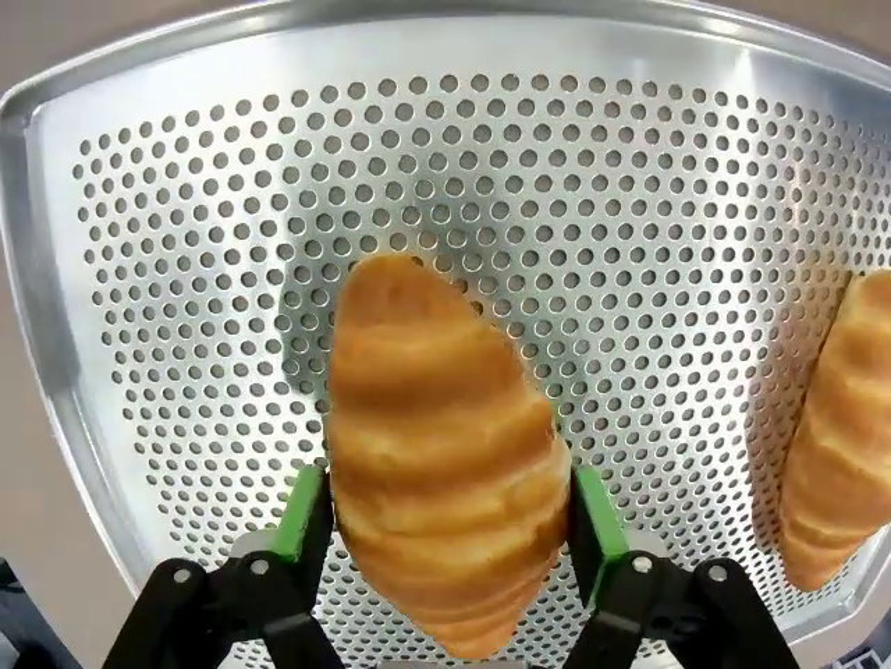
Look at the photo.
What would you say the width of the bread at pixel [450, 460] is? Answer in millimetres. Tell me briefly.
Probably around 63 millimetres.
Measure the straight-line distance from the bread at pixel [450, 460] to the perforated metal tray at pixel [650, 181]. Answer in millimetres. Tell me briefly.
95 millimetres
